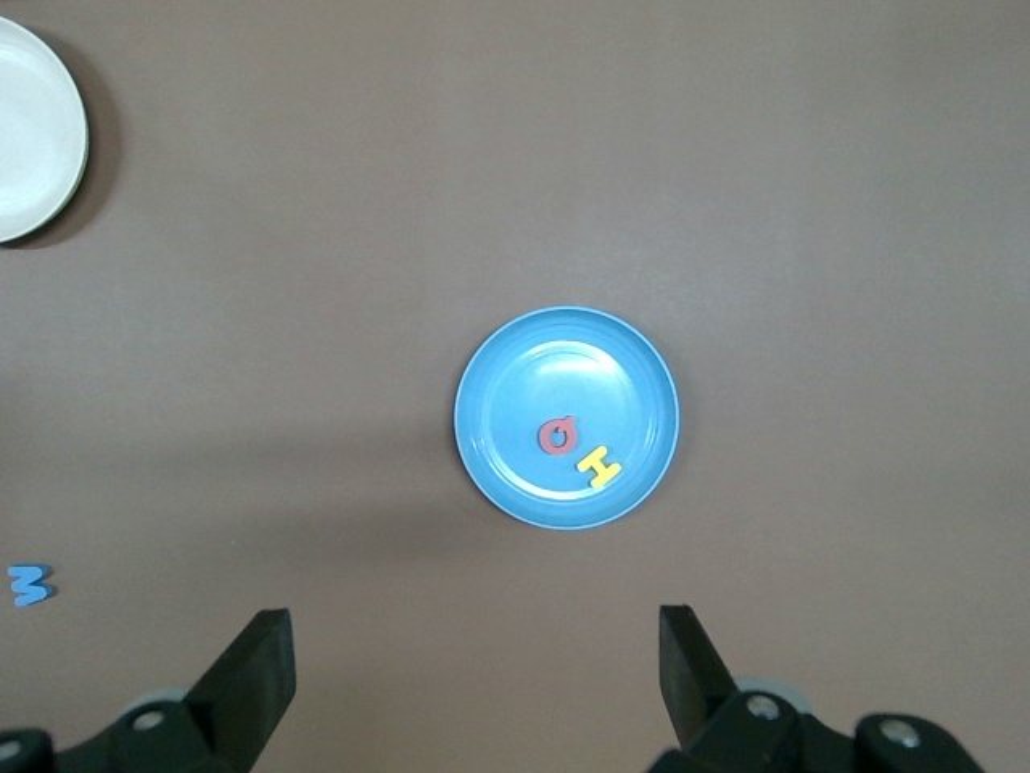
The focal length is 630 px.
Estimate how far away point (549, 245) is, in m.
0.563
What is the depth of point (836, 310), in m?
0.564
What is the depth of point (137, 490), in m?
0.578
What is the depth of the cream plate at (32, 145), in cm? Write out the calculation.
Real size ≈ 15.5 cm
Opposite edges: (45, 44), (45, 224)
Size in the image = 224 − 44 = 180 px
Depth = focal length × real size / size in the image = 630 × 15.5 / 180 = 54.2 cm
